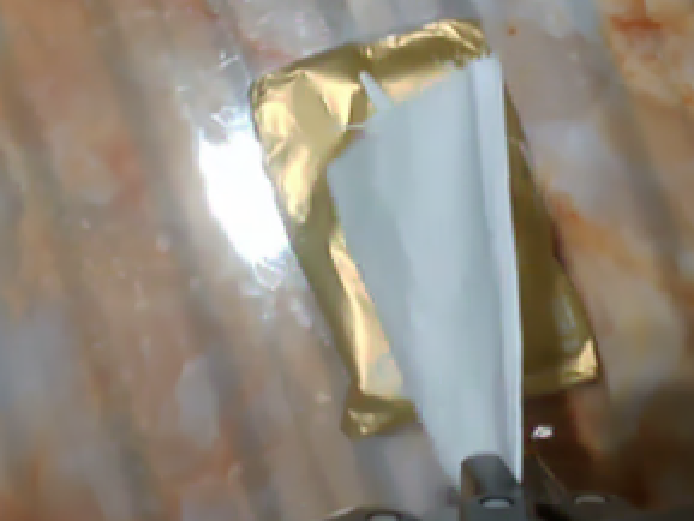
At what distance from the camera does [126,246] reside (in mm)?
436

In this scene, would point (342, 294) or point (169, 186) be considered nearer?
point (342, 294)

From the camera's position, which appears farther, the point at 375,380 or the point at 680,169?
the point at 680,169

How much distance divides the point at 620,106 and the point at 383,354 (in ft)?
0.46

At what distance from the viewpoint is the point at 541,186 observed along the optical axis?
1.389ft

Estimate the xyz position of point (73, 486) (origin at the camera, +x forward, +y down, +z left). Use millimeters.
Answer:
(437, 91, 110)

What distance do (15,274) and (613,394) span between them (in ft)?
0.79

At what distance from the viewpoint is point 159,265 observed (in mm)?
435

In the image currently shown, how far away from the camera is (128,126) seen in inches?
17.15

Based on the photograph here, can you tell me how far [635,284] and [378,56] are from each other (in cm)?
13.6

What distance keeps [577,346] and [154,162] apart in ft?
0.59

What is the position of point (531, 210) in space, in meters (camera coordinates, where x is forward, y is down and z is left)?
(0.374, -0.017, -0.063)

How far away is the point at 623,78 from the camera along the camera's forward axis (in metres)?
0.42

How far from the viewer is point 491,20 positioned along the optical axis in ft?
1.39

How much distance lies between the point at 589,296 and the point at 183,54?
0.19 meters

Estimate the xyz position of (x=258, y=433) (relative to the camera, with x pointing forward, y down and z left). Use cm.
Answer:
(43.2, 6.9, 3.5)

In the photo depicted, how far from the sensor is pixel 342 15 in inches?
16.89

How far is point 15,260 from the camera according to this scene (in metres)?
0.44

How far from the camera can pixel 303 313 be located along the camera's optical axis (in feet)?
1.41

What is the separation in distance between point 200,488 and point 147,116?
0.494 ft

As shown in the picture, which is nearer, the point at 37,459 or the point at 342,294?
the point at 342,294
